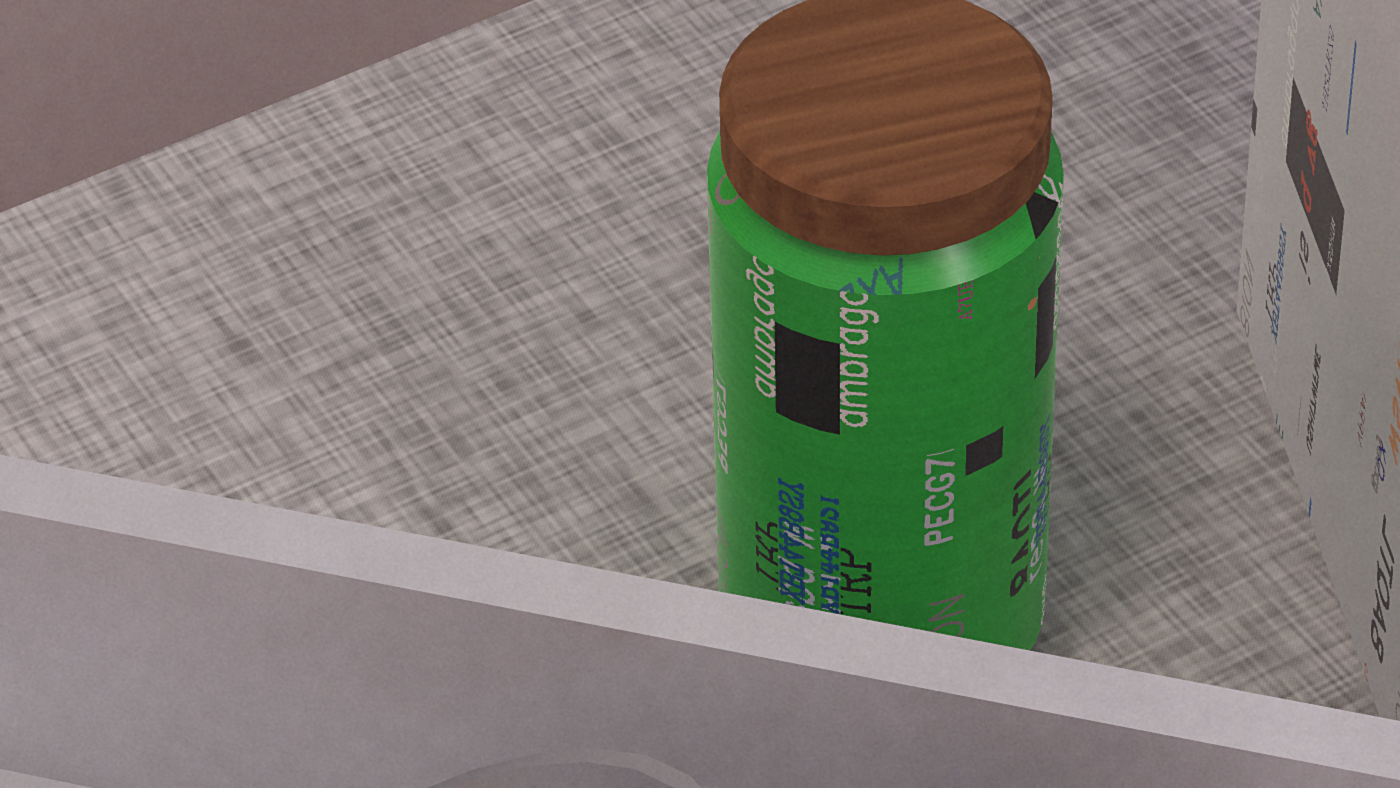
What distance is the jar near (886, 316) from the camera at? 81.3 cm
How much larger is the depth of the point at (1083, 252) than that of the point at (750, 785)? 15.4 cm
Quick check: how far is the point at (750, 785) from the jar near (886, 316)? 8.6 cm
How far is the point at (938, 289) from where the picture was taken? 81.0 cm
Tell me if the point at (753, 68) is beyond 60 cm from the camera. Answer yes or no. yes
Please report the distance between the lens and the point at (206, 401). 95.9 cm
